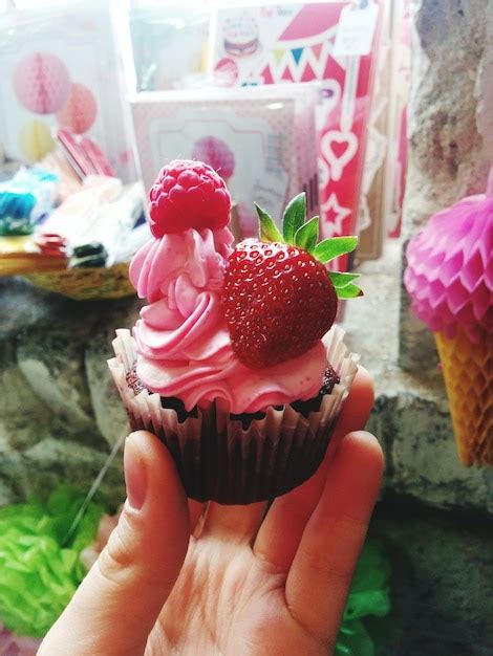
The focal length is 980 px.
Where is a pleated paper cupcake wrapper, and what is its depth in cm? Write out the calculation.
Pixel: (234, 445)
Endpoints: (131, 427), (328, 439)
Apparent size = √((328 - 131)² + (439 - 427)²) = 197 px
Actual size ≈ 5.3 cm
Distance from the camera = focal length × actual size / apparent size = 980 × 5.3 / 197 = 26.4 cm
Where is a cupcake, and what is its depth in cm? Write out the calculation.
Pixel: (235, 343)
Endpoints: (210, 167), (257, 500)
Apparent size = √((257 - 210)² + (500 - 167)²) = 336 px
Actual size ≈ 8.7 cm
Distance from the camera = focal length × actual size / apparent size = 980 × 8.7 / 336 = 25.4 cm
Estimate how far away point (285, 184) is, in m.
0.346
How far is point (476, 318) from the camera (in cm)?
28.1
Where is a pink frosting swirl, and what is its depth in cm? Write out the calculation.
Pixel: (204, 331)
Endpoints: (138, 252), (264, 407)
Apparent size = √((264 - 138)² + (407 - 252)²) = 200 px
Actual size ≈ 5.2 cm
Distance from the camera = focal length × actual size / apparent size = 980 × 5.2 / 200 = 25.5 cm
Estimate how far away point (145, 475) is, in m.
0.244
